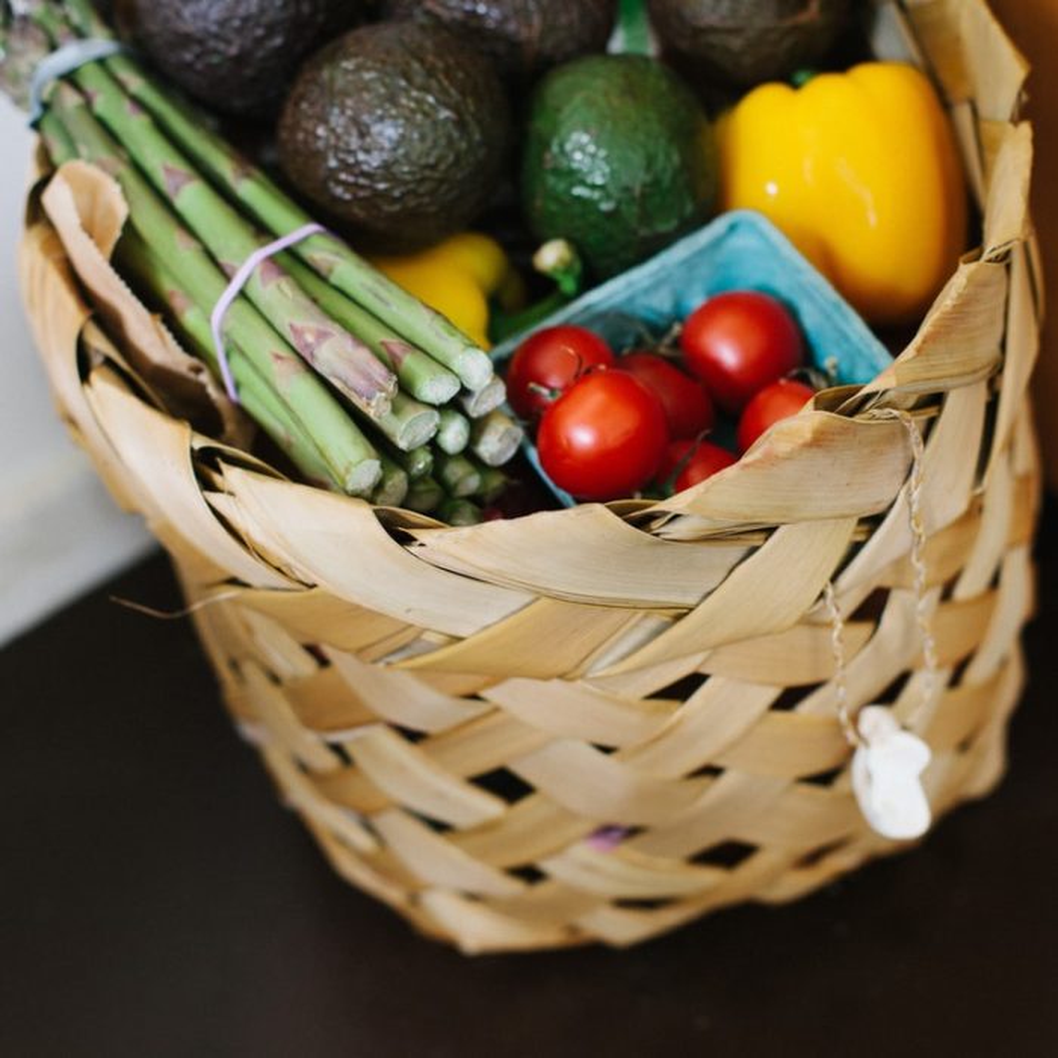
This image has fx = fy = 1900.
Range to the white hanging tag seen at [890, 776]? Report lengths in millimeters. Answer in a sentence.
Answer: The white hanging tag seen at [890, 776] lies at roughly 566 millimeters from the camera.
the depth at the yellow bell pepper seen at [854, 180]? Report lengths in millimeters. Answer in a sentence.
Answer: From where the picture was taken, the yellow bell pepper seen at [854, 180] is about 645 millimeters away.
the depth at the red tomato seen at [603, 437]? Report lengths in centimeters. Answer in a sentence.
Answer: Looking through the camera, the red tomato seen at [603, 437] is about 56.3 centimeters away.
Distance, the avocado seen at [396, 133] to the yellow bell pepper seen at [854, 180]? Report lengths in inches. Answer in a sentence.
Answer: The estimated distance from the yellow bell pepper seen at [854, 180] to the avocado seen at [396, 133] is 6.2 inches.
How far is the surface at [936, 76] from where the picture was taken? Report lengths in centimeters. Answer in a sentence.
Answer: Looking through the camera, the surface at [936, 76] is about 65.2 centimeters away.
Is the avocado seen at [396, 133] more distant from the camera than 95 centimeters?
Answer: no
